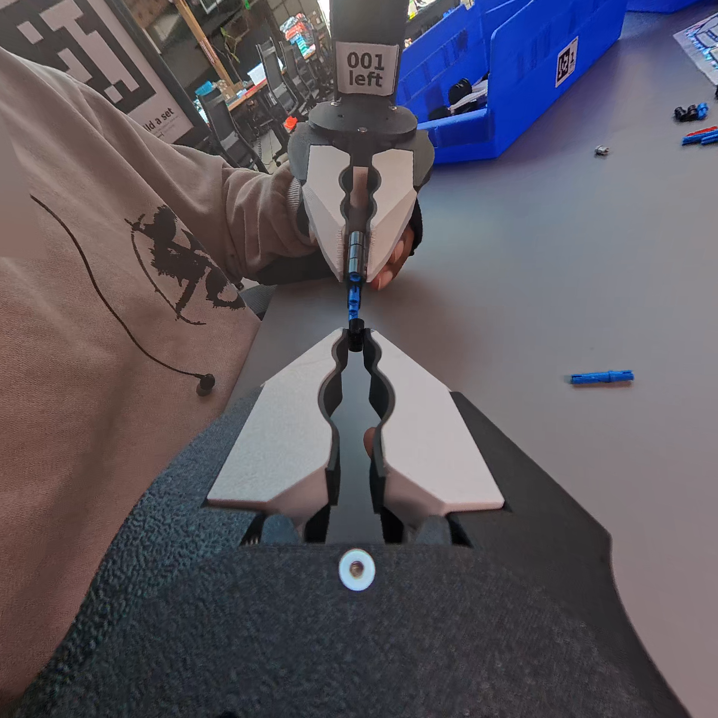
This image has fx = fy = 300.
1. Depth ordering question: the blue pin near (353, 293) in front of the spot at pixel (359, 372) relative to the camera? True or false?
true
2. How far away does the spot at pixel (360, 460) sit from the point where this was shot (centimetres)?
18.3 centimetres
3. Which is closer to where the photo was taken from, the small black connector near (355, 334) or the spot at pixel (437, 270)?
the small black connector near (355, 334)
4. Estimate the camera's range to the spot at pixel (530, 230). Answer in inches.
9.5 inches
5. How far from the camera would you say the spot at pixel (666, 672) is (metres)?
0.093 metres
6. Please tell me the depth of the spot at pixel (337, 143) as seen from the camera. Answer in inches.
7.6 inches
